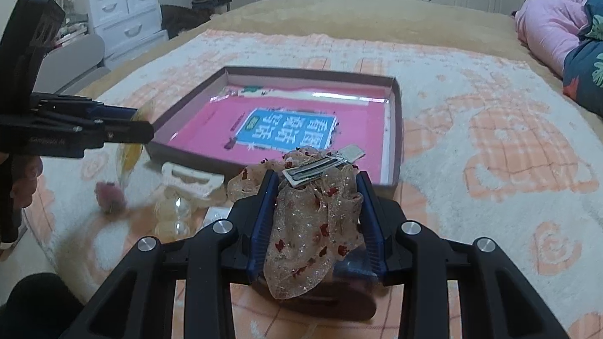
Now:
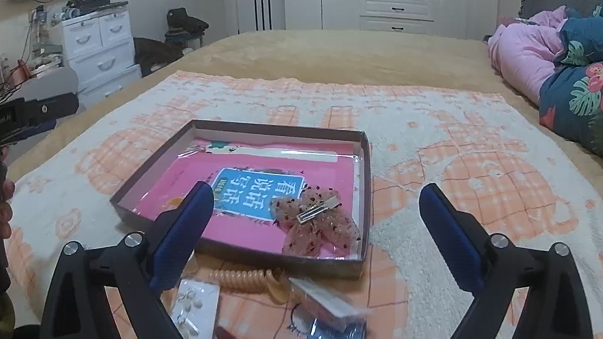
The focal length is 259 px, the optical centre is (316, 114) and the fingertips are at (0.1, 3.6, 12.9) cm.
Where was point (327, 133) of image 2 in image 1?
[359, 78]
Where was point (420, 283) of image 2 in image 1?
[449, 218]
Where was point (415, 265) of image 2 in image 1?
[444, 200]
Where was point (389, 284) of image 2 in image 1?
[419, 216]
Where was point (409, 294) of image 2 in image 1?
[439, 227]
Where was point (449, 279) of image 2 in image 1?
[478, 217]
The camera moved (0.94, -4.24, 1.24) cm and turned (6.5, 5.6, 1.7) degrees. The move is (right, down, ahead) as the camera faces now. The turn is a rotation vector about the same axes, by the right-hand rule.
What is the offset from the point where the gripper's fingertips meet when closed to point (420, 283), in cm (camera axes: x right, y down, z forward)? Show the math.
Match in image 1: (449, 218)
Lens distortion: too large to triangulate
Estimated depth ≈ 18.9 cm
Right of the camera ≈ 9.7 cm
Down from the camera ≈ 15.8 cm
Offset = (right, down, depth) − fingertips = (9.7, 15.8, 18.9) − (0.1, 3.6, 12.9) = (9.6, 12.2, 6.0) cm
Between the fingers? no
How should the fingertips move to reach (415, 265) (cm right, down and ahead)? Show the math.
Match in image 1: (444, 200)
Lens distortion: too large to triangulate
Estimated depth ≈ 21.0 cm
Right of the camera ≈ 9.7 cm
Down from the camera ≈ 14.8 cm
Offset = (right, down, depth) − fingertips = (9.7, 14.8, 21.0) − (0.1, 3.6, 12.9) = (9.6, 11.2, 8.1) cm
Between the fingers? no
